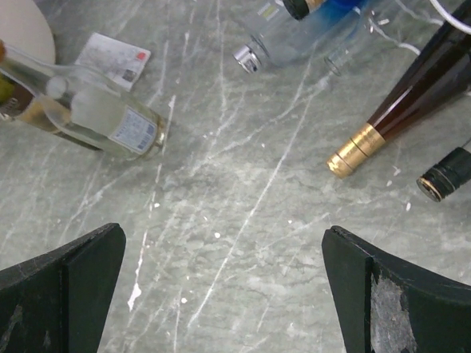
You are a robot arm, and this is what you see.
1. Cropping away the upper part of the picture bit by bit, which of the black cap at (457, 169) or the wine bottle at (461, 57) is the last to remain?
The black cap
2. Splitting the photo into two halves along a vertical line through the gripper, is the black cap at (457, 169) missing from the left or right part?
Left
